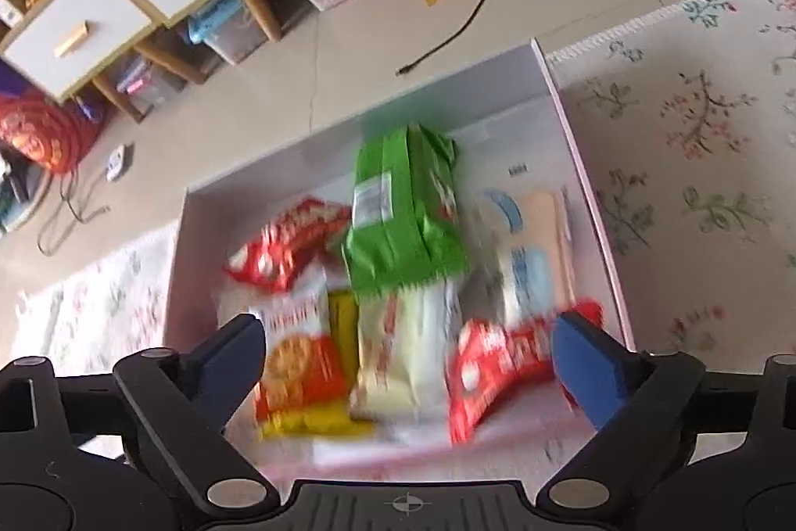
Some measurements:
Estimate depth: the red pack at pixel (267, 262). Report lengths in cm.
32 cm
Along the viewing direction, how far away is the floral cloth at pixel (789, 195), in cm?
23 cm
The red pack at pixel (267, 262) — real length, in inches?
3 in
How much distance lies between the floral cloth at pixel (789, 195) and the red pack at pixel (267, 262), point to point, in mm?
272 mm
